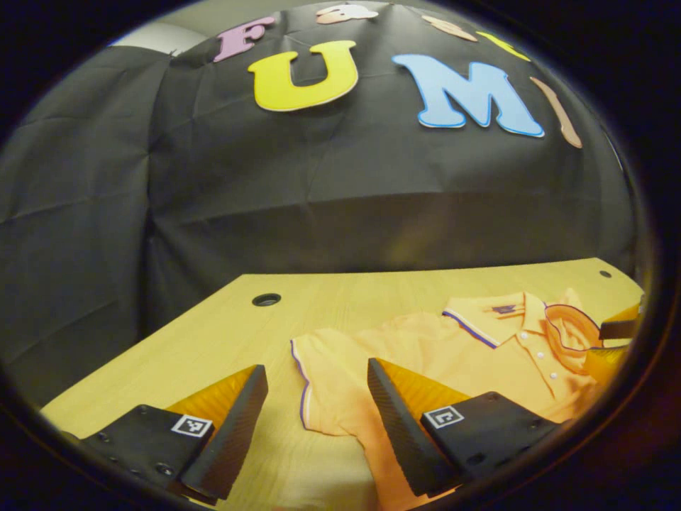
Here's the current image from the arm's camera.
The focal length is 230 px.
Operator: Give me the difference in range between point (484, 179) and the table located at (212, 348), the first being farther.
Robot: 17.8 centimetres
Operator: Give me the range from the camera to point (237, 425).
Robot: 6.6 centimetres
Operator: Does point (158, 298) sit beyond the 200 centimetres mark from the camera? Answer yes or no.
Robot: no
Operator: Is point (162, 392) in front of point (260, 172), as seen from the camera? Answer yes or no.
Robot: yes
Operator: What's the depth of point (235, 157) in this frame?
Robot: 49.5 centimetres
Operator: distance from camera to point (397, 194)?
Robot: 46.8 centimetres
